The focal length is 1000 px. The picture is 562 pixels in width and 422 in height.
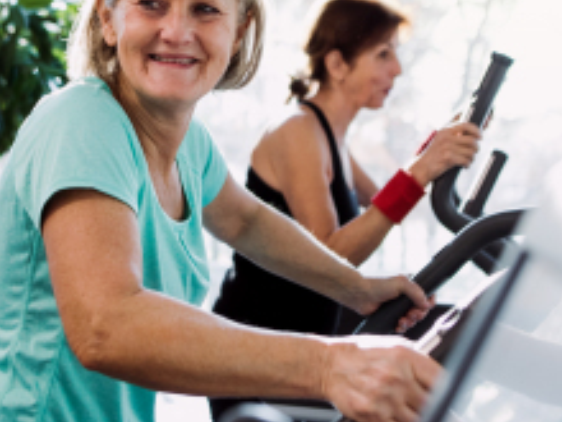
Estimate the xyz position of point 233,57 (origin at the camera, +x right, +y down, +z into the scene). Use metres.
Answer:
(-0.07, -0.23, 1.50)

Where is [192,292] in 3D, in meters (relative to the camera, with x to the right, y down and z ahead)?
(-0.12, 0.11, 1.33)

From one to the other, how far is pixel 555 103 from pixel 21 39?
1576 mm

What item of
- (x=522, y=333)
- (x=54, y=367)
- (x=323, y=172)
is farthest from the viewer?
(x=323, y=172)

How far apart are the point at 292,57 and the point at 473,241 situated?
1.77 metres

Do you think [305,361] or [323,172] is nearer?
[305,361]

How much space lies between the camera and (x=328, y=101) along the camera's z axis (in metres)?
2.38

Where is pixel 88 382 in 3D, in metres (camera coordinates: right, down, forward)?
(-0.23, 0.20, 1.17)

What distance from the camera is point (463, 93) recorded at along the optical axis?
3.06 m

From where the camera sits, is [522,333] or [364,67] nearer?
[522,333]

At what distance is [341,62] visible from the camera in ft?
7.85

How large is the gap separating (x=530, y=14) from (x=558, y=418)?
2525mm

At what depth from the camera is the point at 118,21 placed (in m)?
1.31

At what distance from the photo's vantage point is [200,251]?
1.35 meters

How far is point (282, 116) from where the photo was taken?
91.0 inches

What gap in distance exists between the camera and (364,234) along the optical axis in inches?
79.1

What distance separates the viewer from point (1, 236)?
1154 mm

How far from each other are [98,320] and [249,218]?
0.67 metres

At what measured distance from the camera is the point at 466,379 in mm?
692

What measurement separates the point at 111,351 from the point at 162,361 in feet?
0.17

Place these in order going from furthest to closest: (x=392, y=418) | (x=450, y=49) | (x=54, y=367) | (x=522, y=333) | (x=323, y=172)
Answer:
(x=450, y=49) > (x=323, y=172) > (x=54, y=367) > (x=392, y=418) > (x=522, y=333)

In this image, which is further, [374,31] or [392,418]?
[374,31]

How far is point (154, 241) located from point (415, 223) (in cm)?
198
